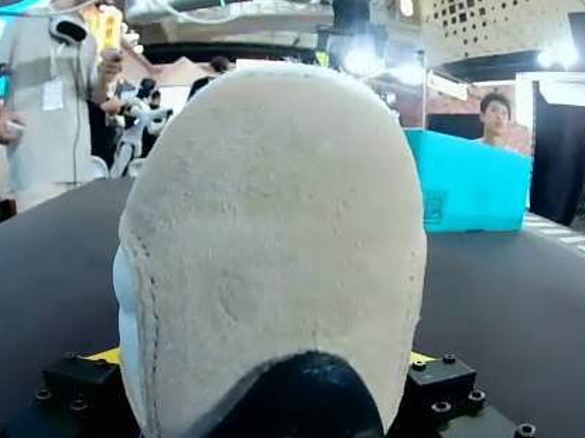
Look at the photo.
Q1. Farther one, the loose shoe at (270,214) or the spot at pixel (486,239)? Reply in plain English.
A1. Comparing the loose shoe at (270,214) with the spot at pixel (486,239), the object at greater depth is the spot at pixel (486,239).

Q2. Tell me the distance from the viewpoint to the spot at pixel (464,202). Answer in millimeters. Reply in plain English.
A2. Along the camera's viewing axis, the spot at pixel (464,202) is 397 mm out.

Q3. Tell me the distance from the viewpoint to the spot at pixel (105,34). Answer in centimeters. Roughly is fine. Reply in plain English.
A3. Seen from the camera, the spot at pixel (105,34) lies at a depth of 367 cm.

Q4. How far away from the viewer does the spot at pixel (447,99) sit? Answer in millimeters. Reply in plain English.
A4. From the viewpoint of this photo, the spot at pixel (447,99) is 5362 mm away.

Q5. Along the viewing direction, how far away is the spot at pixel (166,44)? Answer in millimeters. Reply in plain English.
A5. Relative to the camera, the spot at pixel (166,44) sits at a depth of 5573 mm.

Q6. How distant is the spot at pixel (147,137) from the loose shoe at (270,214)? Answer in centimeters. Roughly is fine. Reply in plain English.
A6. The actual distance between the loose shoe at (270,214) and the spot at pixel (147,137) is close to 347 cm.

